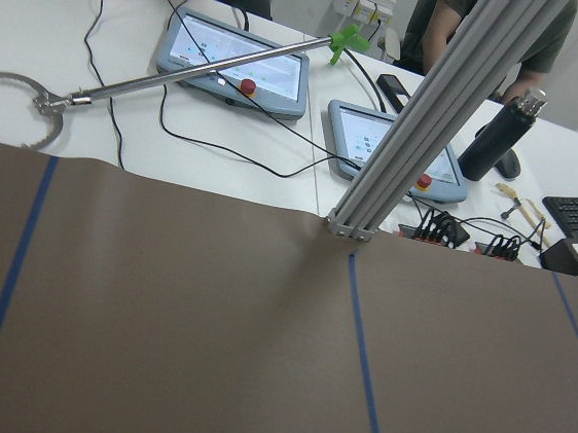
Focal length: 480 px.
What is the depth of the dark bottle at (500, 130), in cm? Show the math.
Actual size ~ 6.7 cm
Endpoints: (491, 121), (514, 143)
Size in pixels = sqrt((514 - 491)**2 + (143 - 121)**2) = 32 px
Distance = focal length * actual size / size in pixels = 480 * 6.7 / 32 = 100.5 cm
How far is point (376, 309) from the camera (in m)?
0.638
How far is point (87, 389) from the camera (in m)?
0.454
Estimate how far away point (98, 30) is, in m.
0.905
